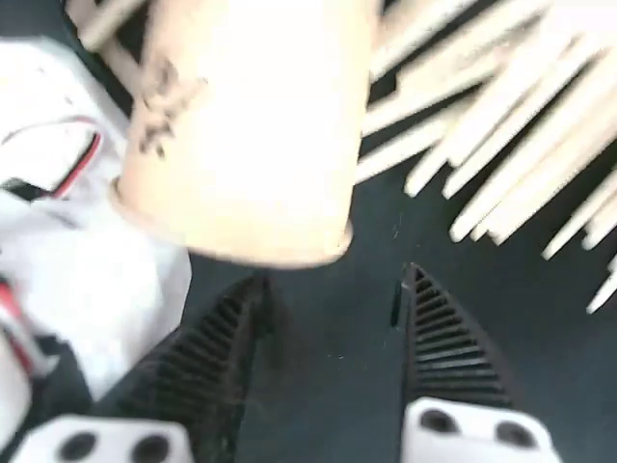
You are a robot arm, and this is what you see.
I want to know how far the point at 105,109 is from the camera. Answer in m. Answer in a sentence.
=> From the viewpoint of this photo, the point at 105,109 is 0.158 m away.
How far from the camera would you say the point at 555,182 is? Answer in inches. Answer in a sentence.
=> Seen from the camera, the point at 555,182 lies at a depth of 7.2 in.
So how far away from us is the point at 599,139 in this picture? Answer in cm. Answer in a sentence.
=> The camera sees the point at 599,139 at a depth of 17.6 cm.
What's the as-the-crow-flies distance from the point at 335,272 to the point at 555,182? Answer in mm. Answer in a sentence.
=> A straight line from the point at 335,272 to the point at 555,182 would be 101 mm long.
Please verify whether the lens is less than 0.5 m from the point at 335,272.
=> Yep.
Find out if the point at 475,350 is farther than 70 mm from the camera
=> Yep.
